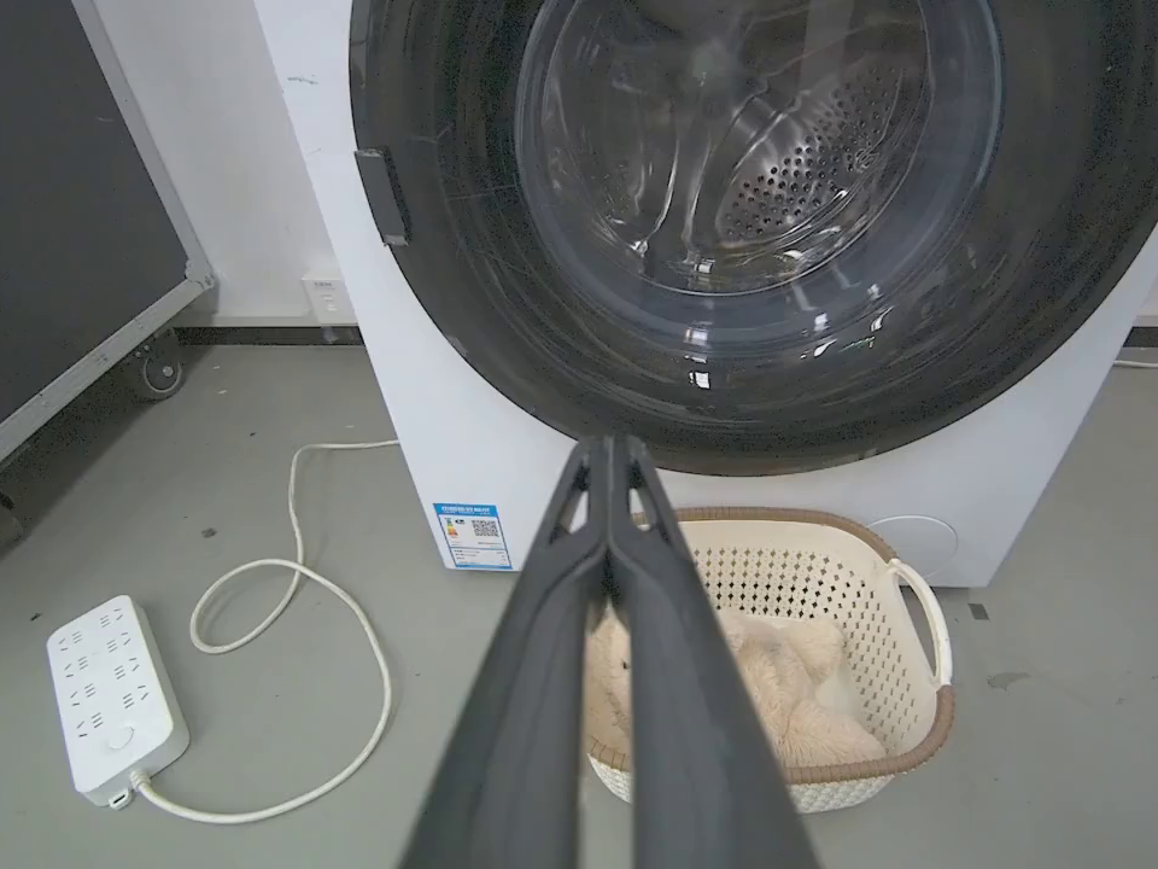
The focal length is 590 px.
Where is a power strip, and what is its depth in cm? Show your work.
Position in the image: (123, 725)
Endpoints: (62, 723), (170, 683)
Apparent span = sqrt((170 - 62)^2 + (723 - 683)^2) = 115 px
Physical span: about 11.3 cm
Depth = focal length * physical span / apparent span = 590 * 11.3 / 115 = 58.0 cm
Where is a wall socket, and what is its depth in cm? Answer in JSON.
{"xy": [321, 285], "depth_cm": 109.9}
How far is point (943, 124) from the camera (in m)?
0.382
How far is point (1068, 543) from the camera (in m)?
0.713
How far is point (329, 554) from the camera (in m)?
0.764
